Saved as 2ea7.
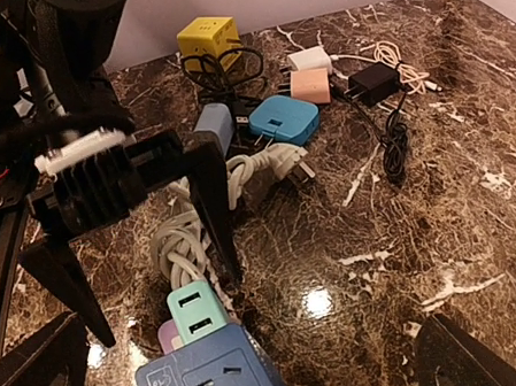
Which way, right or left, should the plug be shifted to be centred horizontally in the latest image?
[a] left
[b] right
a
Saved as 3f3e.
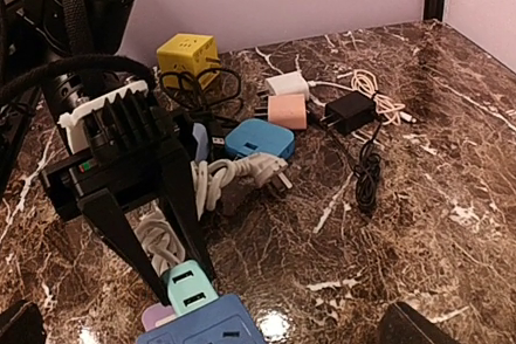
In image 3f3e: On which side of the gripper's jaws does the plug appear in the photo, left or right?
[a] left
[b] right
b
